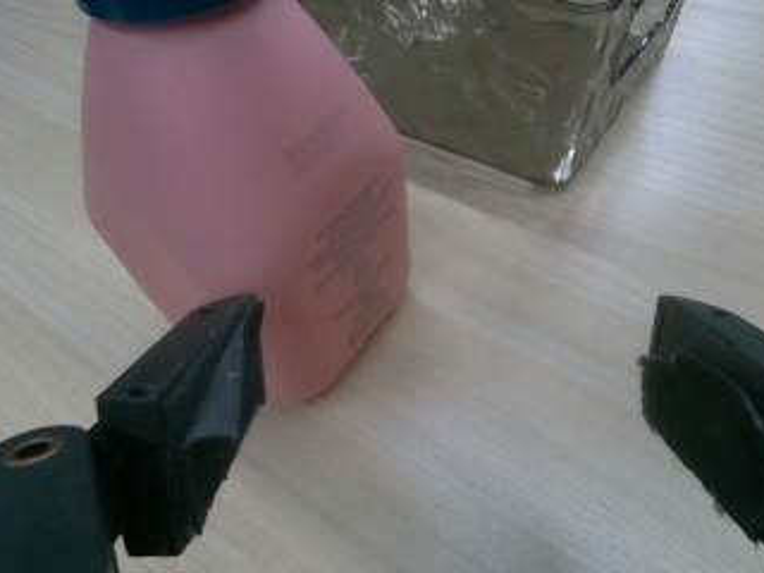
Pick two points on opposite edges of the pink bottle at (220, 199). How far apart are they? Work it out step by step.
Real size ~ 7.9 cm
Edges: (86, 202), (403, 196)
Size in pixels = sqrt((403 - 86)**2 + (202 - 196)**2) = 317 px
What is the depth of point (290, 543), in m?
0.14
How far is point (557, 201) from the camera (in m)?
0.22
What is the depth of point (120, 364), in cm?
18.1
